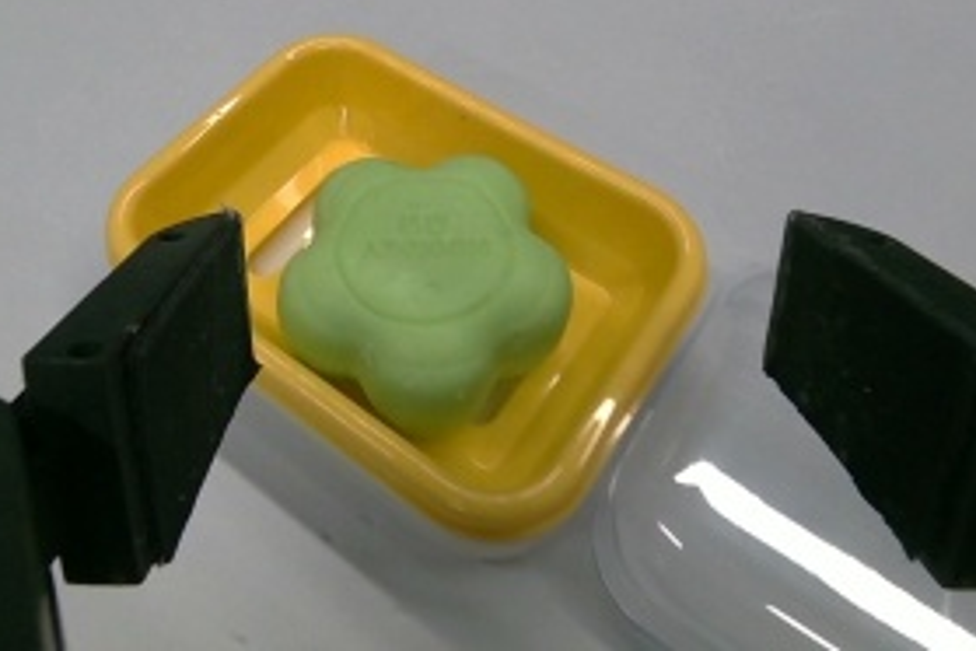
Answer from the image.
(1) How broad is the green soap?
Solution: 65 millimetres
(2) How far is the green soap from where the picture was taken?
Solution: 165 millimetres
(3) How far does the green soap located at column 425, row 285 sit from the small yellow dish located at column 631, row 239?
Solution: 58 millimetres
